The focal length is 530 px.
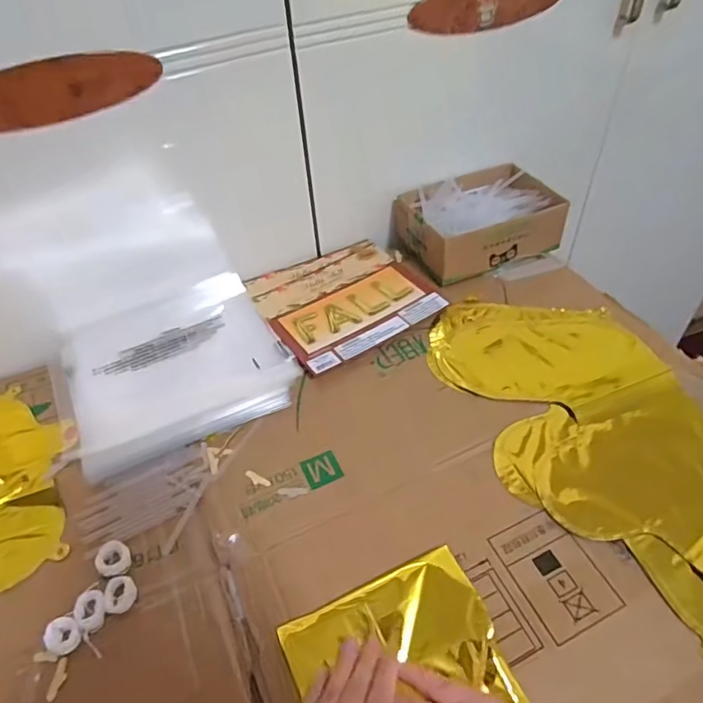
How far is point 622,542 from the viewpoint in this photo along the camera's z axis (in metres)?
0.437

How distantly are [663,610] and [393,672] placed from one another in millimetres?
215

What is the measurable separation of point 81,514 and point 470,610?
0.343m

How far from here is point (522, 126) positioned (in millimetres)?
892

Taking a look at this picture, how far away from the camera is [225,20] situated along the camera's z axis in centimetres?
71.4

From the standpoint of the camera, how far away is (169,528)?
46.9 cm

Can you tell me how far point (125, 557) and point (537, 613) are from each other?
33.8 centimetres

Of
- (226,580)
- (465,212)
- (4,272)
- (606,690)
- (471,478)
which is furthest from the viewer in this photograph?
(465,212)

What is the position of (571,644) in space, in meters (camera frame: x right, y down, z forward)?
(0.163, 0.217, 0.394)

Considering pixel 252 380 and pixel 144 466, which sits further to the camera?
pixel 252 380

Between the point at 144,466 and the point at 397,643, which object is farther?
the point at 144,466

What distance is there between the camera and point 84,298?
608 mm

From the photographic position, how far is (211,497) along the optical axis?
1.600ft

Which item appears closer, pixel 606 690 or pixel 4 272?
pixel 606 690

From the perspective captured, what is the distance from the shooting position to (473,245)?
0.659m

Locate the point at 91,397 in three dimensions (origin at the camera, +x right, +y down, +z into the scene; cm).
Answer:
(-30.7, 5.4, 62.9)

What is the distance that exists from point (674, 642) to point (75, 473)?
0.524 meters

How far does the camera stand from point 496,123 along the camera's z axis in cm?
91.5

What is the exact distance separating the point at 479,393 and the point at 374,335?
0.444ft

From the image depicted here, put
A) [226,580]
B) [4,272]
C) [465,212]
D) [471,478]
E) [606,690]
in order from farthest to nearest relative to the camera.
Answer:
[465,212], [4,272], [471,478], [226,580], [606,690]

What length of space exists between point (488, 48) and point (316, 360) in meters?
0.624

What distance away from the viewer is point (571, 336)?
0.579 metres

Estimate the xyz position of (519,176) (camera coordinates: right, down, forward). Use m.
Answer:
(0.228, -0.238, 0.722)
